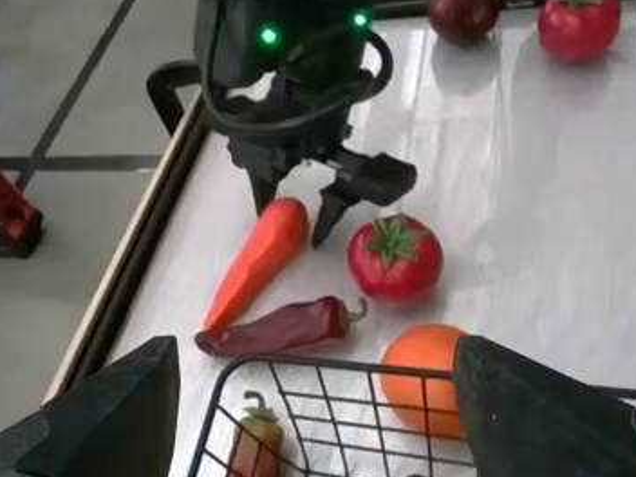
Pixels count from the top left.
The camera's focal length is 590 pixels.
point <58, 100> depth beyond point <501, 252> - 181.1 cm
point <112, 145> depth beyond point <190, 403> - 157.6 cm
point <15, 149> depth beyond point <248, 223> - 160.6 cm
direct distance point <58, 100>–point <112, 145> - 46.6 cm
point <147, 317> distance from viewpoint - 51.8 cm
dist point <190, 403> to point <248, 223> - 18.2 cm
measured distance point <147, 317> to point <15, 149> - 197.8 cm
